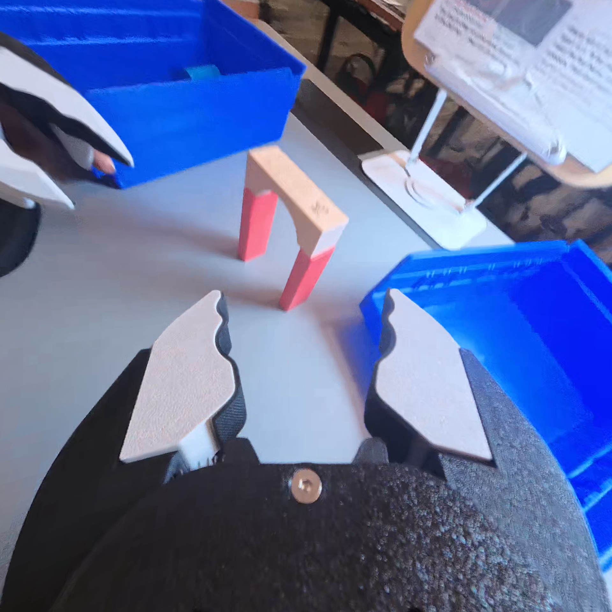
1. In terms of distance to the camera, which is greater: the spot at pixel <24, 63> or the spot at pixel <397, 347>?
spot at pixel <24, 63>
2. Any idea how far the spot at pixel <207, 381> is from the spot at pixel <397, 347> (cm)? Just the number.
6.2
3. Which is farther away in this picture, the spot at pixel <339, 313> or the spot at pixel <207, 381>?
spot at pixel <339, 313>
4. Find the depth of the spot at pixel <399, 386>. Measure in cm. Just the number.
7.4
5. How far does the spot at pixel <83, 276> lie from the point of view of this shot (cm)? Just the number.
23.6
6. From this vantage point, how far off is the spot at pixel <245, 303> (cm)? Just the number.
26.8
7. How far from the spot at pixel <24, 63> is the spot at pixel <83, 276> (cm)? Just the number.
14.9
